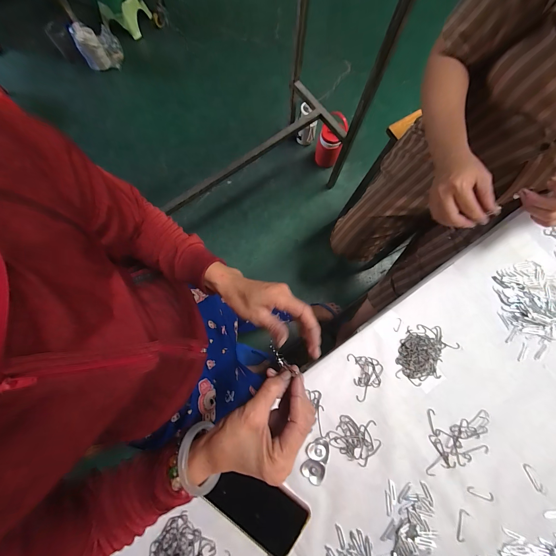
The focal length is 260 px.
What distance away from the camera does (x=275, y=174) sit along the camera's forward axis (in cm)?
141.7

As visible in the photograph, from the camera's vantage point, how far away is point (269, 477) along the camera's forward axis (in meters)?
0.212

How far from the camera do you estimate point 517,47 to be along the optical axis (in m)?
0.395

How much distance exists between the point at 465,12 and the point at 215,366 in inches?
28.87

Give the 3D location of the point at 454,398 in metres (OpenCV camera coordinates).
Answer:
(0.292, 0.200, 0.424)

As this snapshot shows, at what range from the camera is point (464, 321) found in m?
0.452

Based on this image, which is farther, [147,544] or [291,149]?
[291,149]

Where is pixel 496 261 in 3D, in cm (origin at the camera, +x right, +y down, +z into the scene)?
(40.4, -3.1, 47.4)

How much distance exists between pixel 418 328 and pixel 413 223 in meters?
0.373

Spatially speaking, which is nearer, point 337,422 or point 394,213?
point 337,422

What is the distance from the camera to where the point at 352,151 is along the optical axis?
1.426 m

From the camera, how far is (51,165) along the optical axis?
7.47 inches

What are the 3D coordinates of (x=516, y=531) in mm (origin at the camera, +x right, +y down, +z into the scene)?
(356, 378, 382)

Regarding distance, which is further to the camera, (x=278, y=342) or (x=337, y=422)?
(x=337, y=422)

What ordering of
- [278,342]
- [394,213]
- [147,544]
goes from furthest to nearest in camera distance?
[394,213] > [147,544] > [278,342]

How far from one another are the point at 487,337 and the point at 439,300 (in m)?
0.101

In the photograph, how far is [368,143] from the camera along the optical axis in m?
1.397

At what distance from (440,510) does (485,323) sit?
30.4 centimetres

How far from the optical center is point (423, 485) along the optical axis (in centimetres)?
39.5

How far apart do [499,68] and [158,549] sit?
909 millimetres

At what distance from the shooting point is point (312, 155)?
4.751 ft

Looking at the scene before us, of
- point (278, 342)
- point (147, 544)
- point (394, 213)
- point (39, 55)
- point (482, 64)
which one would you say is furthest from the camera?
point (39, 55)

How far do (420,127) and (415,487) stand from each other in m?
0.729
